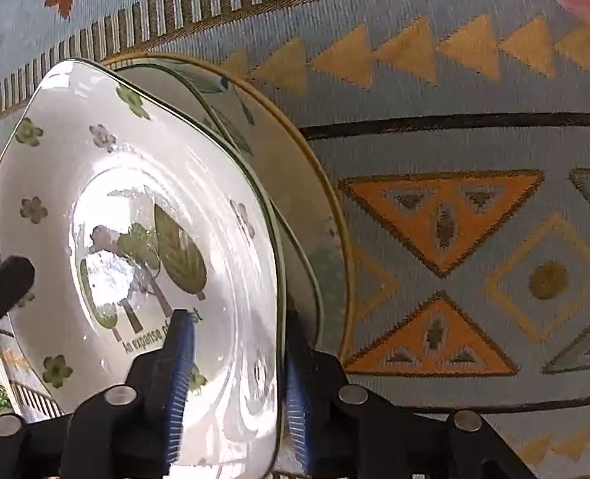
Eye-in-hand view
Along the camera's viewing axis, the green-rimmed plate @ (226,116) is 0.123 metres out.
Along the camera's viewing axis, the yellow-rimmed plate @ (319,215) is 0.124 metres out.
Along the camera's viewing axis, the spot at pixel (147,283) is 0.160 metres out.
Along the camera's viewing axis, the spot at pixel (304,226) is 0.124 metres out.
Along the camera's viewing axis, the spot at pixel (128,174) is 0.149 metres out.
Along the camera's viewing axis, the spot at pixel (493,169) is 0.133 metres out.
